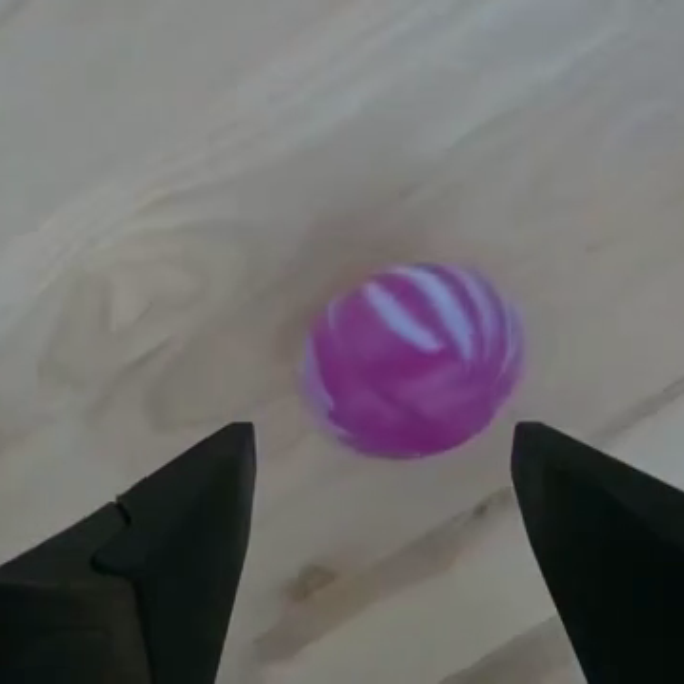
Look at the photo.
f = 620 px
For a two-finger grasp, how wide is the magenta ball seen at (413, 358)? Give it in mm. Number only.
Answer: 48
